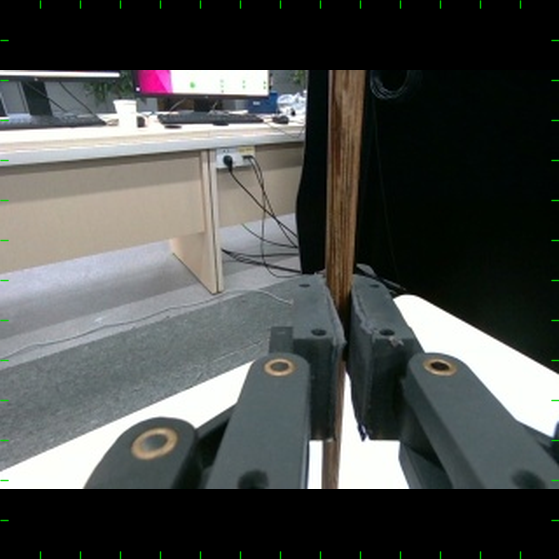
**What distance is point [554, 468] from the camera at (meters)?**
The camera is 0.046 metres from point [554, 468].

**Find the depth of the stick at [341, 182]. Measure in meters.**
Approximately 0.089 metres.

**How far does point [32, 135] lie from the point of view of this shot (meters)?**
1.280 metres, roughly.

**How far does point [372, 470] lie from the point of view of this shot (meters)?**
Maybe 0.336 metres.

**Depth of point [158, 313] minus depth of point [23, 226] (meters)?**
Around 0.433 metres deeper.

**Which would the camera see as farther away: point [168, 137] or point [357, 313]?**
I'd go with point [168, 137].

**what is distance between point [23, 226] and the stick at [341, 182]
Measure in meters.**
Looks like 1.488 metres.

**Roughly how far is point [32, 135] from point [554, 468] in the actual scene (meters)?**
They're about 1.571 metres apart.

